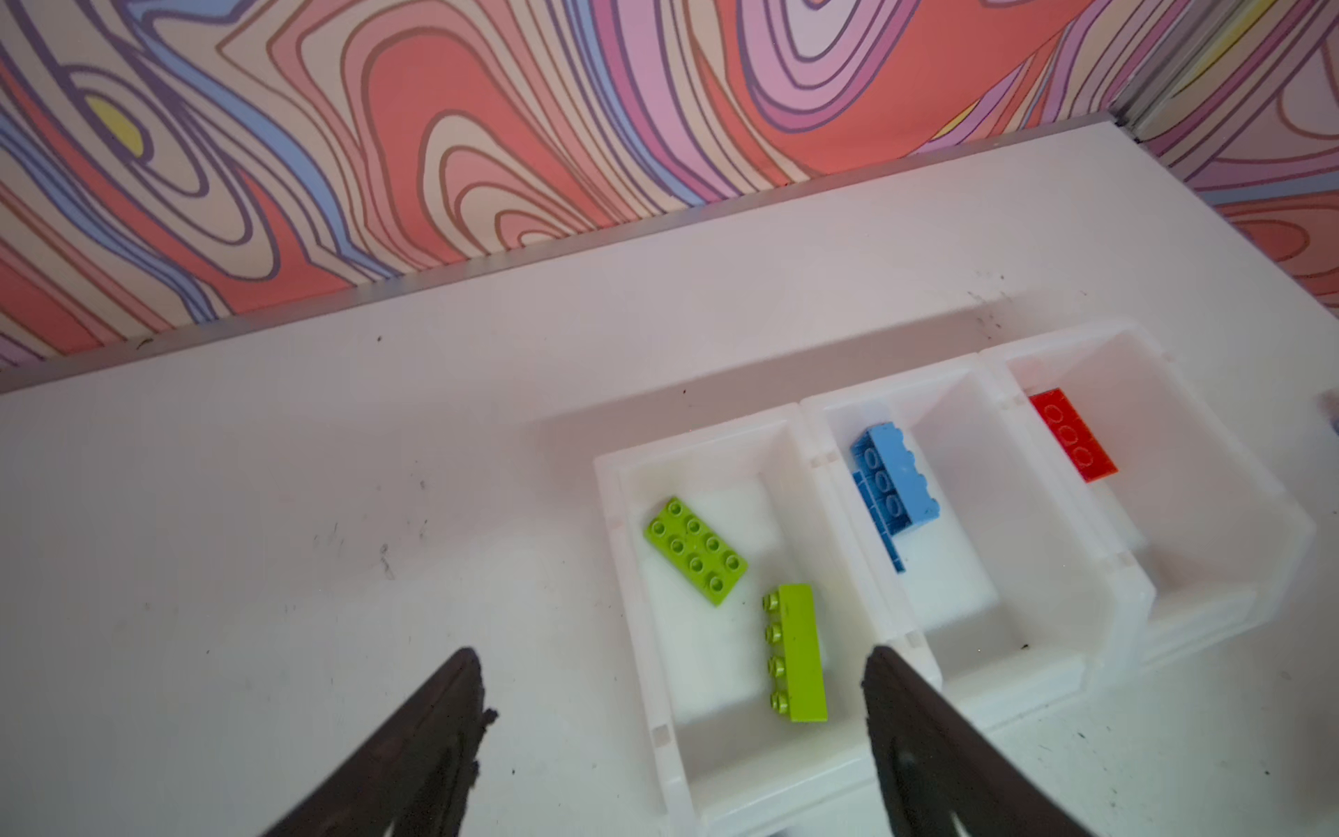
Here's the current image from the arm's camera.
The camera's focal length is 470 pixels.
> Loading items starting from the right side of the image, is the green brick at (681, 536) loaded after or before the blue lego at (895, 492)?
After.
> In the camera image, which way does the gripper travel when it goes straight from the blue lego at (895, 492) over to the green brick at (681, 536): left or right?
Left.
